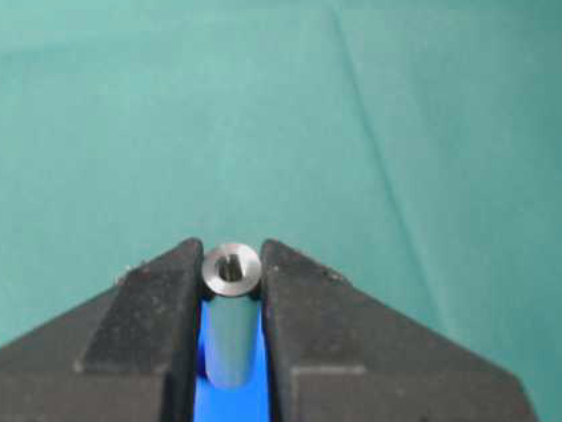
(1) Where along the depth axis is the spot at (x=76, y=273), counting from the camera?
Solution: 291 millimetres
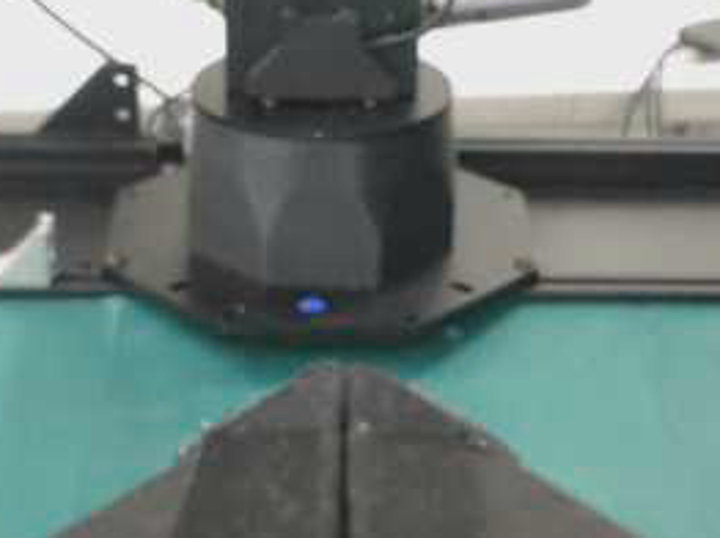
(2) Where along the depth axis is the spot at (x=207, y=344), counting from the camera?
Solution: 779 millimetres
